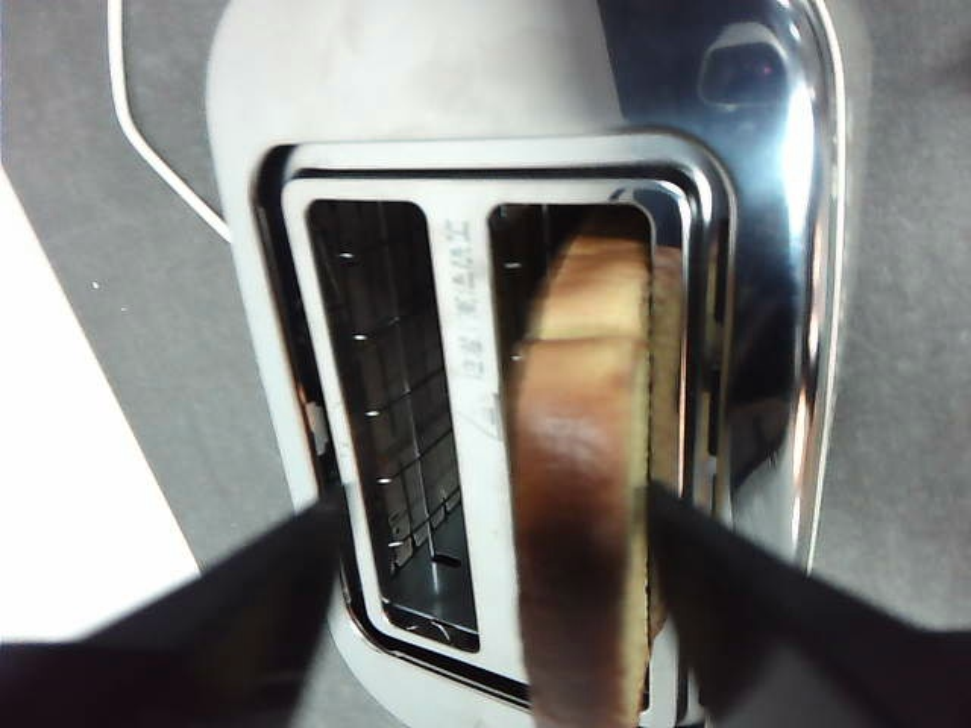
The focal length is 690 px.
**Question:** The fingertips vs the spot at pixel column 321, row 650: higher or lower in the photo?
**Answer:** higher

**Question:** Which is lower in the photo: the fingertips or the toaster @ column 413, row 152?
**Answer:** the fingertips

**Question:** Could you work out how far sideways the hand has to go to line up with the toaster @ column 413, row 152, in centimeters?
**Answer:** 2.0 cm left

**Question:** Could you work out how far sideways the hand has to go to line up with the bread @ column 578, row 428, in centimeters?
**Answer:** 1.1 cm right

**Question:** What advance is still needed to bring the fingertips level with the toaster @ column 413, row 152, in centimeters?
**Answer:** roughly 5.5 cm

